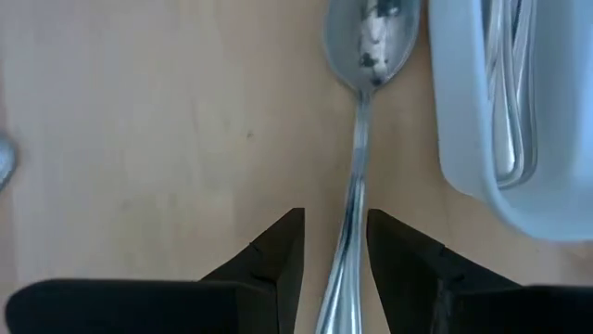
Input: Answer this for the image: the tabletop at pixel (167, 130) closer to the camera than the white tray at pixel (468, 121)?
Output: no
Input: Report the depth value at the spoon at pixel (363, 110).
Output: Depth: 13.3 cm.
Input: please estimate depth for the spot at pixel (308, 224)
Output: Looks like 13.2 cm.
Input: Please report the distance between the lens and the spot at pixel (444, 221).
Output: The spot at pixel (444, 221) sits about 13.5 cm away.
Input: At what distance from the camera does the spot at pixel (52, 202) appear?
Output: It's 12.9 cm away.
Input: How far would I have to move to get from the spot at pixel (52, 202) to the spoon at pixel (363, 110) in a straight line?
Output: ~14.2 cm
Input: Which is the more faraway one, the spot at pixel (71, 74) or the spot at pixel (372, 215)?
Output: The spot at pixel (71, 74) is further.
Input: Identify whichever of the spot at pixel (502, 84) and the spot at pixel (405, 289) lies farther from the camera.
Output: My answer is the spot at pixel (502, 84).
